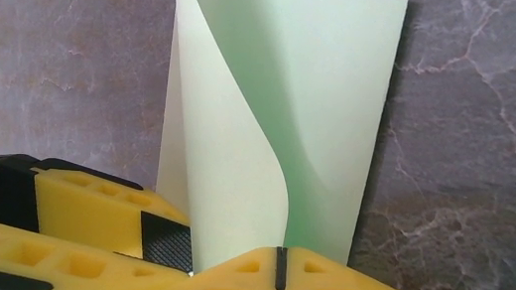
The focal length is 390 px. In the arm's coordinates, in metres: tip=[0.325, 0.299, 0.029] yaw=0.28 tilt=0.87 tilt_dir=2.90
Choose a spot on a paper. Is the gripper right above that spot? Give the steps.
Paper: pixel (286, 67)
Going straight down, the gripper lands at: (310, 256)
Offset right in the picture ~ -0.007 m
Offset up in the picture ~ 0.049 m
Picture right, in the arm's axes = (cos(yaw), sin(yaw)) = (cos(0.28), sin(0.28)) = (0.961, 0.276)
Picture up, in the arm's axes = (-sin(yaw), cos(yaw)) = (-0.276, 0.961)
Move = offset right * picture right + offset up * picture up = -0.007 * (0.961, 0.276) + 0.049 * (-0.276, 0.961) = (-0.020, 0.045) m
Target = tip + move = (0.325, 0.299) + (-0.020, 0.045) = (0.305, 0.344) m
Distance to move = sqrt((-0.020)**2 + 0.045**2) = 0.049 m
Lined up (within 0.02 m)? 0.049 >= 0.02, so no
